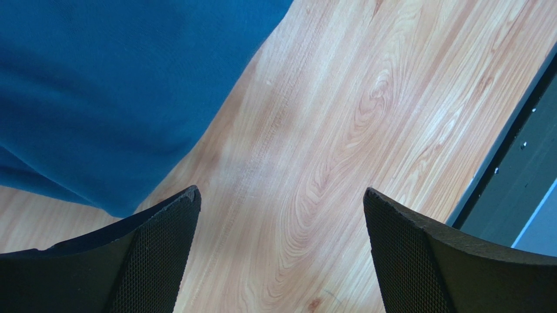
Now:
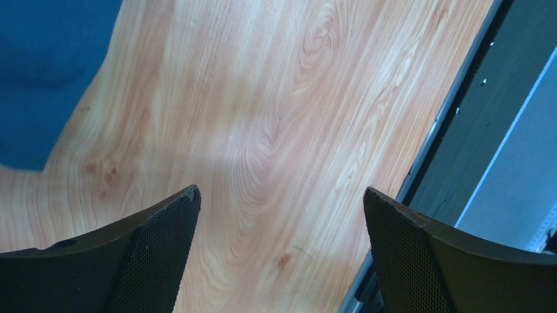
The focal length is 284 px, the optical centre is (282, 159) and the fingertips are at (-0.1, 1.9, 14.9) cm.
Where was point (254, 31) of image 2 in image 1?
[319, 91]
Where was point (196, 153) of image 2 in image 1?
[252, 196]
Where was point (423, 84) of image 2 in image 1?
[465, 144]
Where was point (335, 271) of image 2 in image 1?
out of view
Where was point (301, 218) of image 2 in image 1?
[336, 263]
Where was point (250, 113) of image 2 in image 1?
[305, 162]
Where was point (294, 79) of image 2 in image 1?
[347, 134]
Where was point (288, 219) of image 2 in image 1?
[325, 264]
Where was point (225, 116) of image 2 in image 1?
[283, 163]
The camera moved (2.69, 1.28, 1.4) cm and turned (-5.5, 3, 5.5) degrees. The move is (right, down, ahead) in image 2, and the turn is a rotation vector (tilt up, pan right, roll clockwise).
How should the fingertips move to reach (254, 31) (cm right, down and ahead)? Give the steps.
In image 1: (319, 91)
Lens distortion: small
Without the rotation = (319, 91) rotated by (5.5, -3, -5.5) degrees = (297, 59)
Parallax in x = 297 - 254 = 43 px
Pixels from centre = 297 - 282 = 15 px
Depth = (focal length × move right - pixels from centre × move ahead) / parallax = (284 × 2.69 - 15 × 1.4) / 43 = (763.96 - 21) / 43 = 742.96 / 43 = 17.3 cm
Right of the camera = (x - centre x) × depth / focal length = (254 - 282) × 17.3 / 284 = -1.7 cm
Down from the camera = (y - centre y) × depth / focal length = (31 - 159) × 17.3 / 284 = -7.8 cm
From the fingertips = (right, down, depth) - fingertips = (-1.7, -7.8, 17.3) - (-0.1, 1.9, 14.9) = (-1.6, -9.7, 2.4) cm
Between the fingers? no
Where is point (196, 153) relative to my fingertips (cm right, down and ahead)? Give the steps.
In image 1: (252, 196)
Lens distortion: small
Without the rotation = (252, 196) rotated by (5.5, -3, -5.5) degrees = (240, 172)
Parallax in x = 240 - 196 = 44 px
Pixels from centre = 240 - 282 = -42 px
Depth = (focal length × move right - pixels from centre × move ahead) / parallax = (284 × 2.69 - (-42) × 1.4) / 44 = (763.96 - (-58.8)) / 44 = 822.76 / 44 = 18.7 cm
Right of the camera = (x - centre x) × depth / focal length = (196 - 282) × 18.7 / 284 = -5.7 cm
Down from the camera = (y - centre y) × depth / focal length = (153 - 159) × 18.7 / 284 = -0.4 cm
From the fingertips = (right, down, depth) - fingertips = (-5.7, -0.4, 18.7) - (-0.1, 1.9, 14.9) = (-5.6, -2.3, 3.8) cm
Between the fingers? no
